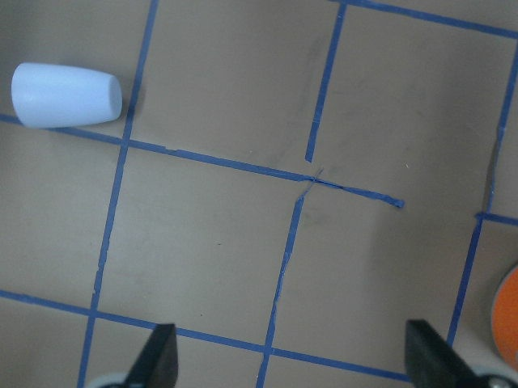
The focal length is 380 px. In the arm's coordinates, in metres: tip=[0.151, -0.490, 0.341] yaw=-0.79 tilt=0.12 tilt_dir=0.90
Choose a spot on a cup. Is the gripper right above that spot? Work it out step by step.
Cup: at (54, 96)
Where the gripper would land: (276, 242)
Error right in the image ~ -0.255 m
Error up in the image ~ 0.183 m
Image right, in the arm's axes = (cos(yaw), sin(yaw)) = (cos(-0.79), sin(-0.79)) = (0.704, -0.710)
Image up, in the arm's axes = (-sin(yaw), cos(yaw)) = (0.710, 0.704)
Move = error right * image right + error up * image up = -0.255 * (0.704, -0.710) + 0.183 * (0.710, 0.704) = (-0.050, 0.310) m
Goal = tip + move = (0.151, -0.490) + (-0.050, 0.310) = (0.101, -0.180) m
Distance to move = sqrt((-0.050)**2 + 0.310**2) = 0.314 m
Lined up (within 0.02 m)? 0.314 >= 0.02, so no
